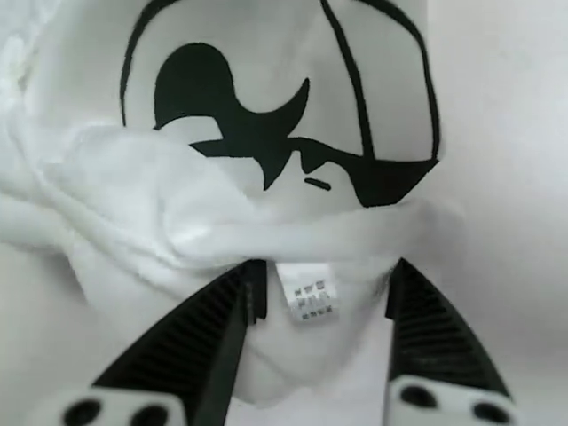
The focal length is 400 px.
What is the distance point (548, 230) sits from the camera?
144mm

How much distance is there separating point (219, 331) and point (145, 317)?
0.062m

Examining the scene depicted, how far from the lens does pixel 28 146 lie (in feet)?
0.483

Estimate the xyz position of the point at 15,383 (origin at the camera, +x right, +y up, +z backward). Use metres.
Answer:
(-0.114, -0.077, -0.177)

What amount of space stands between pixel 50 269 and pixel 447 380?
0.151 meters

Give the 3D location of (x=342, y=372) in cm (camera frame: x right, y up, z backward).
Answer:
(2.7, -6.6, -16.4)

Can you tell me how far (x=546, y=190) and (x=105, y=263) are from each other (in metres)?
0.161

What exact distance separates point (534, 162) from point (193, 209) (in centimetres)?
12.1

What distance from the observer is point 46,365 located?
174 mm

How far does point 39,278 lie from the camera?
6.51 inches

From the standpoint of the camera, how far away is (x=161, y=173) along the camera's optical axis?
5.91 inches

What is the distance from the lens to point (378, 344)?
0.527ft

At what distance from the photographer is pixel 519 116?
137 mm

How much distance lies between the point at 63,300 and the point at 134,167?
67 mm

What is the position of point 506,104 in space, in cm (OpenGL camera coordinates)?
(7.8, 3.5, -13.6)

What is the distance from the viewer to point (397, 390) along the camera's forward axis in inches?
3.09

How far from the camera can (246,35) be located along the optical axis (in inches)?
5.52

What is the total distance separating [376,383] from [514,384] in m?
0.053
